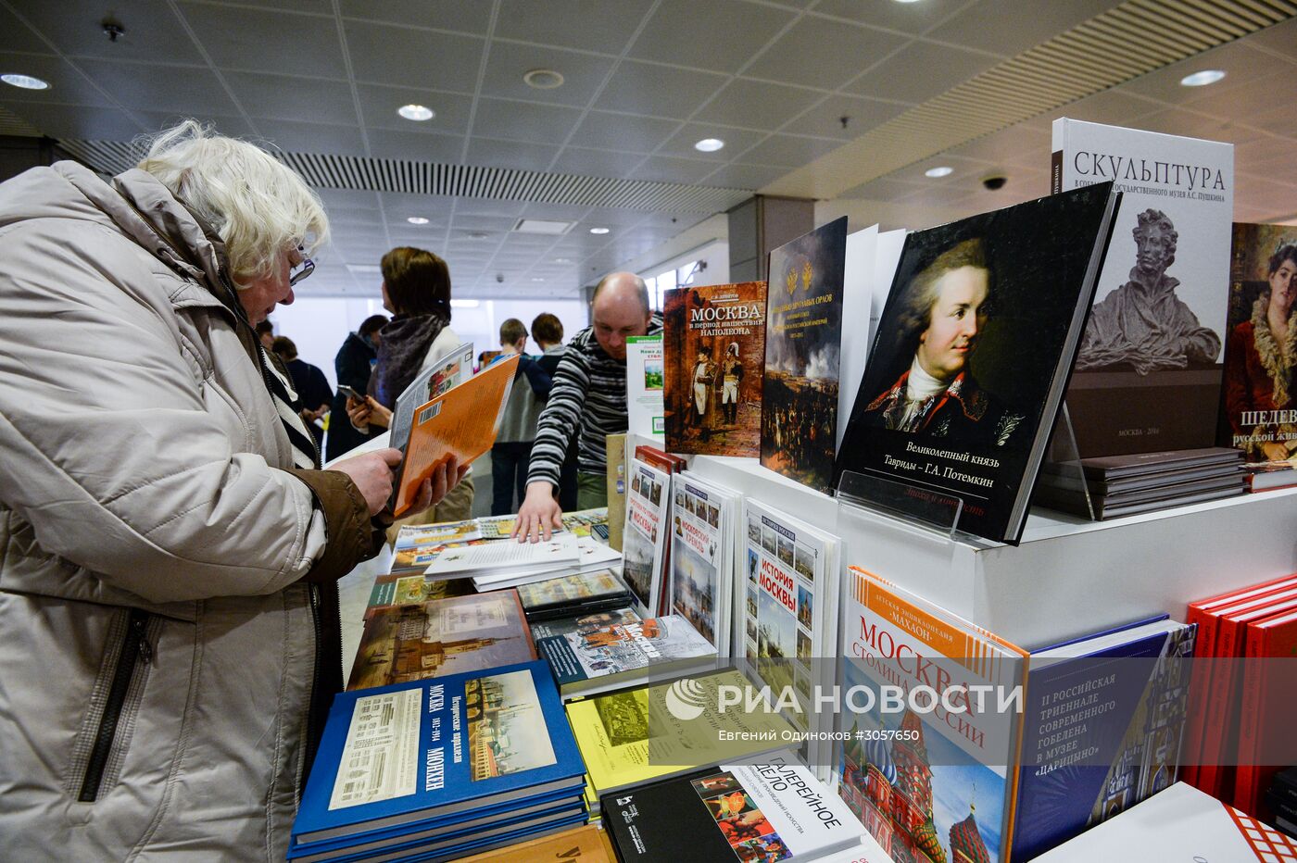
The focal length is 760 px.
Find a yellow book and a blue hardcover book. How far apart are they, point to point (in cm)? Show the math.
Yellow book: pixel (668, 737), depth ≈ 77.7 cm
Blue hardcover book: pixel (436, 752), depth ≈ 73.7 cm
Gap in the image plane ≈ 22.8 cm
Depth gap = 77.7 - 73.7 = 4.0 cm
Distance = √(gap in the image plane² + depth gap²) = √(22.8² + 4.0²) = 23.1 cm
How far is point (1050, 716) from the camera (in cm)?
59.3
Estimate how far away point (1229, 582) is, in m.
0.721
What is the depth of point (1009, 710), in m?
0.560
